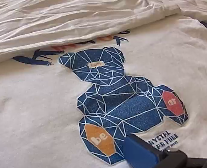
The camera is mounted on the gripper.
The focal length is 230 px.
point x=202, y=61/the white shirt at x=22, y=114 closer to camera = the white shirt at x=22, y=114
point x=123, y=28/point x=47, y=68 closer to camera = point x=47, y=68
point x=53, y=35/point x=199, y=150 closer to camera = point x=199, y=150
point x=147, y=4/point x=45, y=38 closer to camera = point x=45, y=38
the white shirt at x=22, y=114 → point x=147, y=4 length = 10.9 inches
